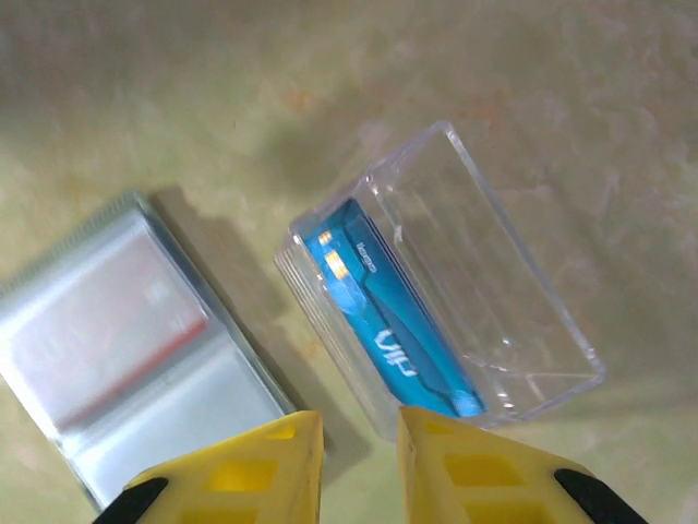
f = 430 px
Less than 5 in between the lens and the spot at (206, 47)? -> no
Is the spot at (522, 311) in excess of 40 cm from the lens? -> no
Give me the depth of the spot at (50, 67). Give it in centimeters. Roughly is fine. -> about 21 cm
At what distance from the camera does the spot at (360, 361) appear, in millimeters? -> about 203 mm
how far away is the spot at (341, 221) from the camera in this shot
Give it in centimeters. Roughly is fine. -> about 17 cm
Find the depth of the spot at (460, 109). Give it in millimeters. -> about 208 mm
